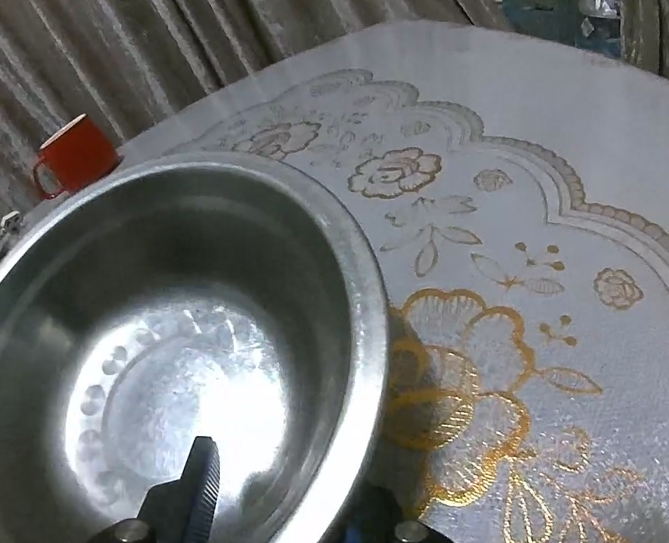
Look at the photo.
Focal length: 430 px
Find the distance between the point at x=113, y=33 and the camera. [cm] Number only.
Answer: 127.0
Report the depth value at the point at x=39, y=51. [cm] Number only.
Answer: 120.0
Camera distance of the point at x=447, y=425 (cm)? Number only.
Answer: 13.1
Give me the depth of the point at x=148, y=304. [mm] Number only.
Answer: 181
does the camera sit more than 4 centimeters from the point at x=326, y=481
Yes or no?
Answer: yes
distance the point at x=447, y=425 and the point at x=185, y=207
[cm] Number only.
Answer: 13.2
